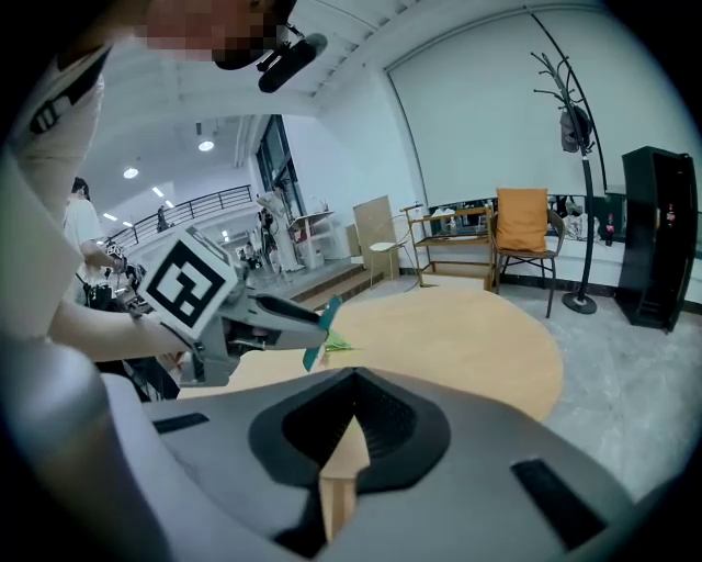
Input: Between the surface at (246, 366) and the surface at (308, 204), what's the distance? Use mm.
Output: Roughly 3268mm
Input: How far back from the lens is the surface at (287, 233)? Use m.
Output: Roughly 2.593m
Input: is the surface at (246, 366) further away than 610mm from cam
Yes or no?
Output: No
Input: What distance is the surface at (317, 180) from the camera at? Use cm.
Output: Roughly 257.0cm
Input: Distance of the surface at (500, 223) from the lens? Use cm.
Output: Roughly 93.8cm
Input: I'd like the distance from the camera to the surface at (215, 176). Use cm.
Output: Roughly 442.1cm
